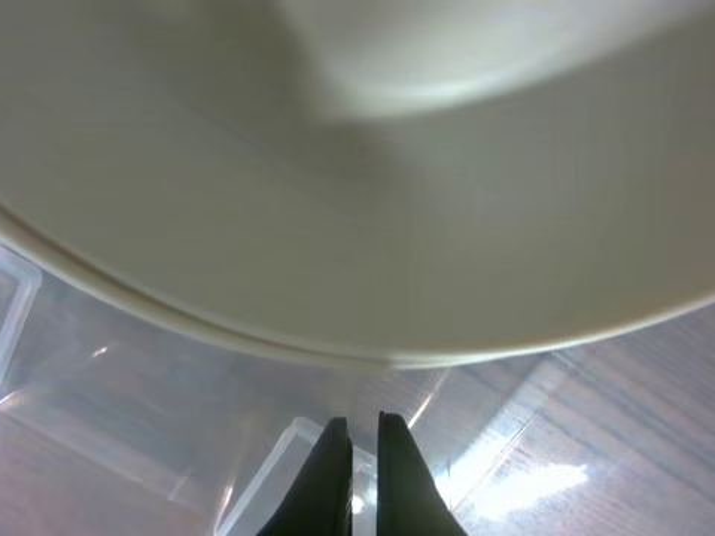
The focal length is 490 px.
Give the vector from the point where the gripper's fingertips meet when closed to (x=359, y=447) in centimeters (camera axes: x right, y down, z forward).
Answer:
(0.2, 3.3, 8.7)

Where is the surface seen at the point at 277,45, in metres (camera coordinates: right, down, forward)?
(-0.021, -0.058, 0.125)

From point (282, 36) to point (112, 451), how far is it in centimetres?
16.8

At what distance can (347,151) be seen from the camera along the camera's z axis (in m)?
0.12

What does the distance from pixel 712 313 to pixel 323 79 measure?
0.472 feet

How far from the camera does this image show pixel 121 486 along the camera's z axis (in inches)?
7.70

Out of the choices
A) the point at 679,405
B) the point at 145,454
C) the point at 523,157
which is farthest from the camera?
the point at 145,454

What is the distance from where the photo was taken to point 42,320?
0.573ft

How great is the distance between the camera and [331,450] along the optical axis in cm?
7.8

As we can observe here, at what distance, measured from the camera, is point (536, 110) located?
12.4 cm

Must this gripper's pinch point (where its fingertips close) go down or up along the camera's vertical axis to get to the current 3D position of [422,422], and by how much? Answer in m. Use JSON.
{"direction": "down", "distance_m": 0.022}

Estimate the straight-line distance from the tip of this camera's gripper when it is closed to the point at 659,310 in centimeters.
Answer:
6.7

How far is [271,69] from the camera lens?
124 mm

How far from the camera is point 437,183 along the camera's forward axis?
0.12 metres

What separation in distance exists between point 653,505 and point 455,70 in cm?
17.4

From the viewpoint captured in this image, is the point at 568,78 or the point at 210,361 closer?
the point at 568,78

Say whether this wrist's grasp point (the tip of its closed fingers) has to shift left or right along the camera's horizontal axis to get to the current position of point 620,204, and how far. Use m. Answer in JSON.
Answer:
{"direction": "right", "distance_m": 0.060}

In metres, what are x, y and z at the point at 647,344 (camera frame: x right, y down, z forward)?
(0.098, 0.026, 0.163)

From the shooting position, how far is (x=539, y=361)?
0.17 meters

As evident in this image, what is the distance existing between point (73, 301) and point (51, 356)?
26mm

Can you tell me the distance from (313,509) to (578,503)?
0.16 metres

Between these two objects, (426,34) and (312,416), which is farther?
(312,416)

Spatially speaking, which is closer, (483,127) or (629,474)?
(483,127)

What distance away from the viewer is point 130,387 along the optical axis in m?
0.18

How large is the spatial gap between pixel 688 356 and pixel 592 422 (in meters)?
0.04

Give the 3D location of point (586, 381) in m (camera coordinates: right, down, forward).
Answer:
(0.080, 0.040, 0.168)

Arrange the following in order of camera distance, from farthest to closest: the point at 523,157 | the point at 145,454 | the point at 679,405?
the point at 145,454 > the point at 679,405 > the point at 523,157
